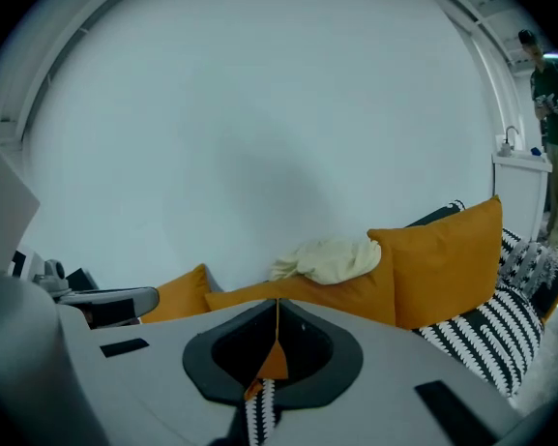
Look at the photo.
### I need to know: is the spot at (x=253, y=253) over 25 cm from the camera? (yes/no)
yes

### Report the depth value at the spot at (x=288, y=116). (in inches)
14.5 in

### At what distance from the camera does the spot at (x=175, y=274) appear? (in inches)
18.8 in

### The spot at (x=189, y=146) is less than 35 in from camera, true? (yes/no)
yes

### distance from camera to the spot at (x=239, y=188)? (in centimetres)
41.7 cm

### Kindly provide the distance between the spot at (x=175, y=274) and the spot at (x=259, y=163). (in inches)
20.2 in

